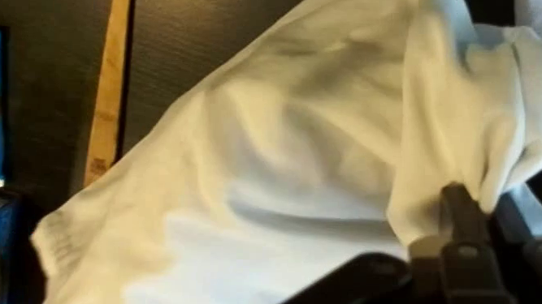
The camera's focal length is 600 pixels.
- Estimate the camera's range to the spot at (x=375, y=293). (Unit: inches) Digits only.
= 4.3
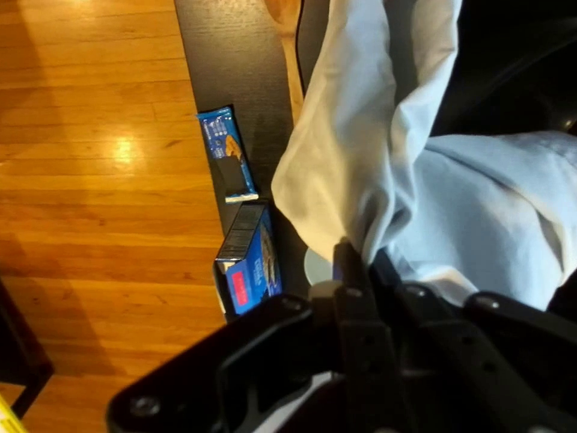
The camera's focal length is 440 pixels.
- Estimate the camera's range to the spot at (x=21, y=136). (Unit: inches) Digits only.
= 58.8
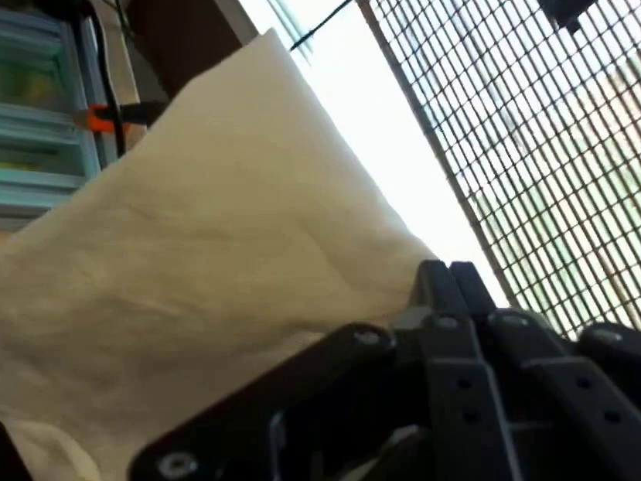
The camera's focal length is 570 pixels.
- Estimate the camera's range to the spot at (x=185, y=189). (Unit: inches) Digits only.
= 6.9
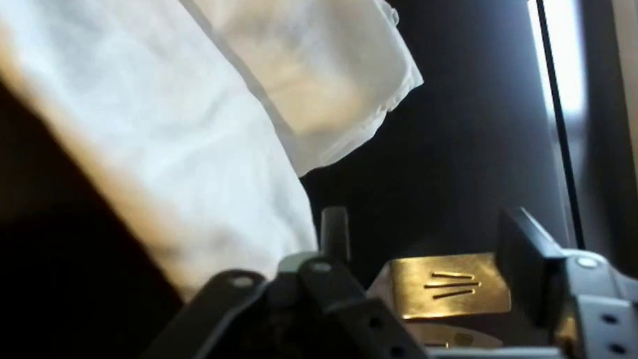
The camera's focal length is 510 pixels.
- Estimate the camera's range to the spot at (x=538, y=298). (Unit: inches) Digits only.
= 5.3
